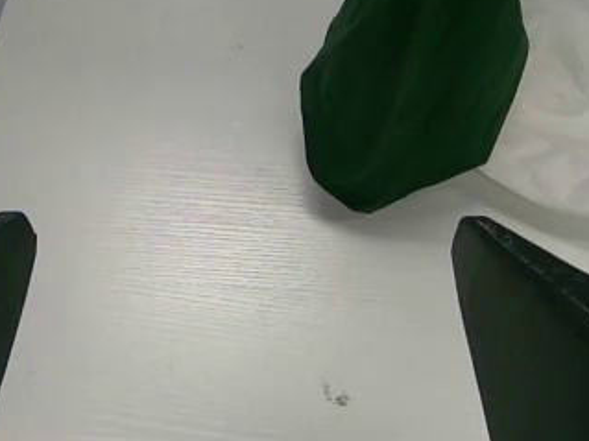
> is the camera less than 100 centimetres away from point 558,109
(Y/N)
Y
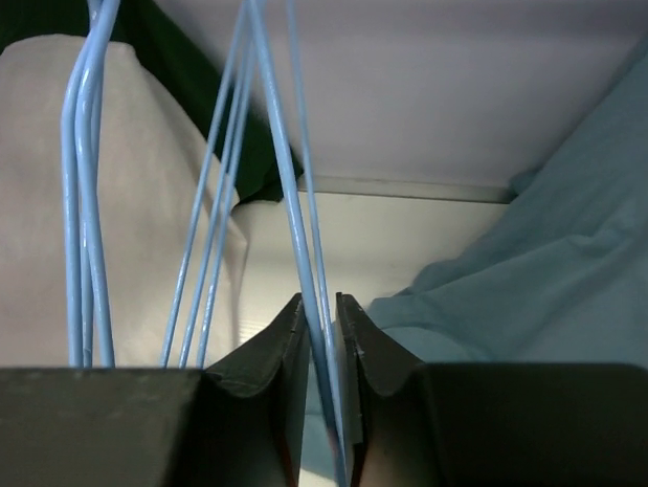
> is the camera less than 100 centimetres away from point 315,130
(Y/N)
Y
